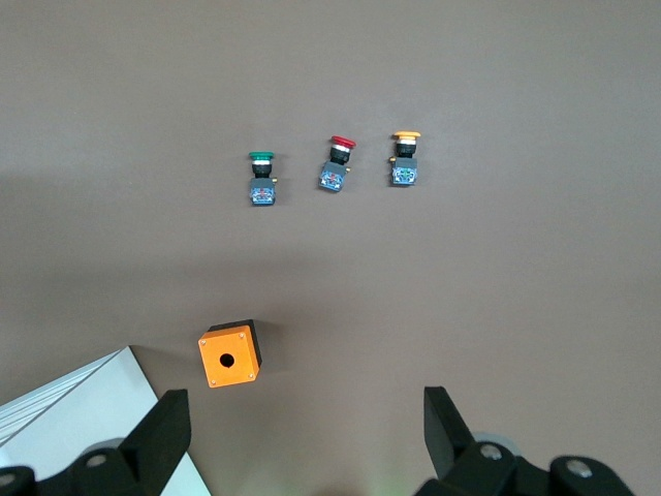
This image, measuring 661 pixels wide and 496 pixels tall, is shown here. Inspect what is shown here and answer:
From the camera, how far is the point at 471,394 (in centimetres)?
67.0

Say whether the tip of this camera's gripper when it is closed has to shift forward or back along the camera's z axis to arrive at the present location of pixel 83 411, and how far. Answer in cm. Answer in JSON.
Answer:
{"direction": "forward", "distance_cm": 33.2}

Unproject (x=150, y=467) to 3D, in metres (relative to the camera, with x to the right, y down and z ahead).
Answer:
(-0.055, 0.066, 0.119)

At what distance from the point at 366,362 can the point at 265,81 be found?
0.469 metres

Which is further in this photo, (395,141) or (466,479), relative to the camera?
(395,141)

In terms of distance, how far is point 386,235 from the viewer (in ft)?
2.067

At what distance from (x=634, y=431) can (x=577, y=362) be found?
166 millimetres

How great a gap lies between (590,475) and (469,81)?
0.607m

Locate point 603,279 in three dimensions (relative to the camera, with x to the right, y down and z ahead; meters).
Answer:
(0.438, 0.048, 0.641)

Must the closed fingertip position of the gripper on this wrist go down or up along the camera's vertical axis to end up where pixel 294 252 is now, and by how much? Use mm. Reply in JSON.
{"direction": "up", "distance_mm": 55}

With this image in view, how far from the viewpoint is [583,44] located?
1.927 ft

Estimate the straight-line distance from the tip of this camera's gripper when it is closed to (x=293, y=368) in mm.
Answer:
519

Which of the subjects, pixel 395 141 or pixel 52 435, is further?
pixel 395 141

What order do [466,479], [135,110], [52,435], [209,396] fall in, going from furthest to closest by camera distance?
[209,396]
[135,110]
[52,435]
[466,479]

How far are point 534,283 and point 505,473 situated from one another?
0.615 meters

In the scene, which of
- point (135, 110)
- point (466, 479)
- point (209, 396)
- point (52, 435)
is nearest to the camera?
point (466, 479)

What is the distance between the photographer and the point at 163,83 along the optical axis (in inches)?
23.39

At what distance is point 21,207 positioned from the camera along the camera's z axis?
24.39 inches

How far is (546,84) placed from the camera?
596 millimetres

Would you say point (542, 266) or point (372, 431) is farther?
point (372, 431)

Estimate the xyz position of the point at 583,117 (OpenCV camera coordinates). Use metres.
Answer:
(0.381, -0.202, 0.603)

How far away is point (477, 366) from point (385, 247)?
25.4 cm

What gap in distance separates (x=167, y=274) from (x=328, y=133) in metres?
0.337

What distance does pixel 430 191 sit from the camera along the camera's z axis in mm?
621

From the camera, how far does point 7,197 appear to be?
61.7 centimetres

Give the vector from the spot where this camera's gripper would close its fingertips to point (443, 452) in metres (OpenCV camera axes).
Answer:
(0.045, 0.003, -0.040)

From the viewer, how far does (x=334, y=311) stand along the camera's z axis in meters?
0.648
